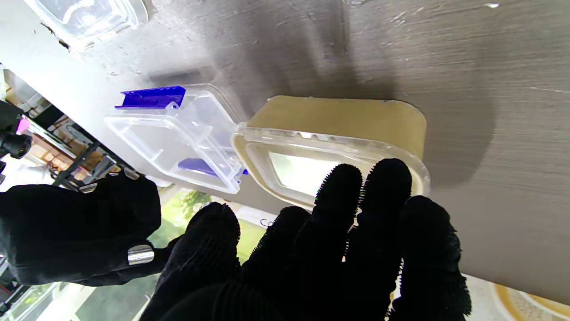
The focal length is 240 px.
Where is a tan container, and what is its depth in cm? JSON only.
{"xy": [343, 120], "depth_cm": 17.6}
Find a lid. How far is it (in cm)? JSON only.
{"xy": [307, 166], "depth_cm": 20.9}
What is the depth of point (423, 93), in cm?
16.3
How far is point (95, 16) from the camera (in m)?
0.256
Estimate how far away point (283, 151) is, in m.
0.209
